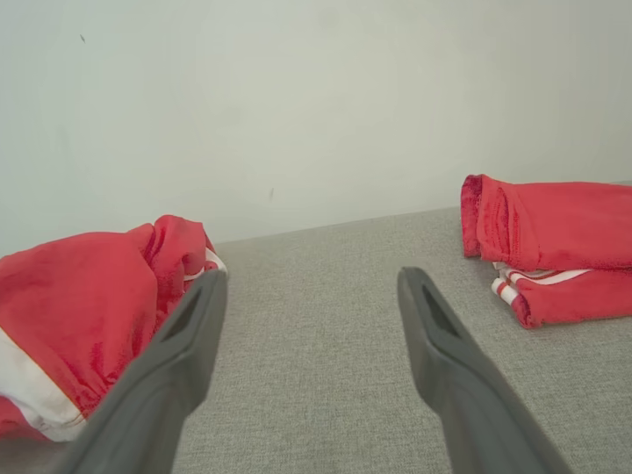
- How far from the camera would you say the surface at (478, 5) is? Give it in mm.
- About 521 mm.
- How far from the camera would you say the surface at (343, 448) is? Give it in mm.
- About 207 mm.
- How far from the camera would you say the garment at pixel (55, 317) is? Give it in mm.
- About 248 mm.
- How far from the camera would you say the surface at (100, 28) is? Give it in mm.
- About 565 mm.
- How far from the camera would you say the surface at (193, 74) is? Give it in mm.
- About 577 mm.
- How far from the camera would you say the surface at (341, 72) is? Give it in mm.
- About 561 mm.
